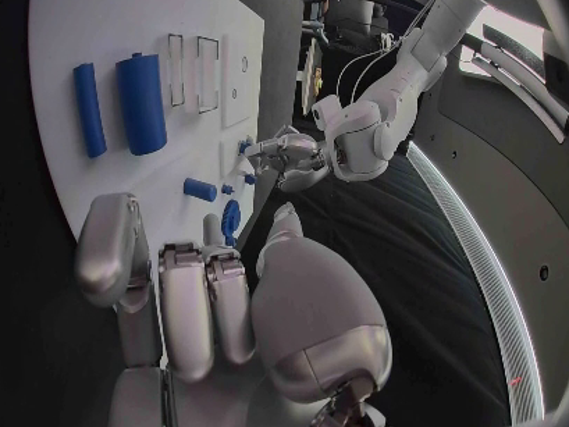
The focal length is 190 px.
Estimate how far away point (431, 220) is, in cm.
132.5
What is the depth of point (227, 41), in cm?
20.3
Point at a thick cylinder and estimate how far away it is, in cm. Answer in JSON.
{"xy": [139, 86], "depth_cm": 9.7}
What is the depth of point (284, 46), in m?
0.44
